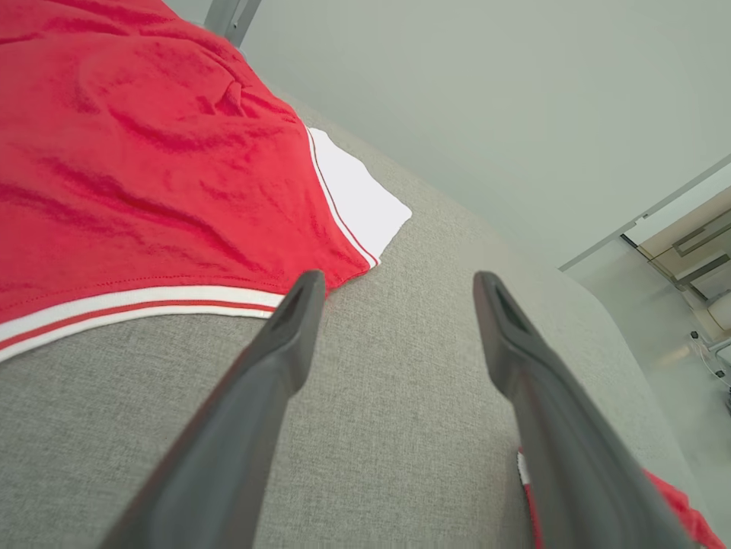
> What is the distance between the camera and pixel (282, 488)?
Pixel (282, 488) sits about 18.3 centimetres away.
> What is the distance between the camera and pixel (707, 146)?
Pixel (707, 146) sits about 69.0 centimetres away.
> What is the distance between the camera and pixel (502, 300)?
Pixel (502, 300) sits about 9.0 centimetres away.
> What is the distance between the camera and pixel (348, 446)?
Pixel (348, 446) sits about 20.8 centimetres away.
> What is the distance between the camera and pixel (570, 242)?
Pixel (570, 242) sits about 90.3 centimetres away.
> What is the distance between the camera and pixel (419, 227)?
Pixel (419, 227) sits about 36.7 centimetres away.
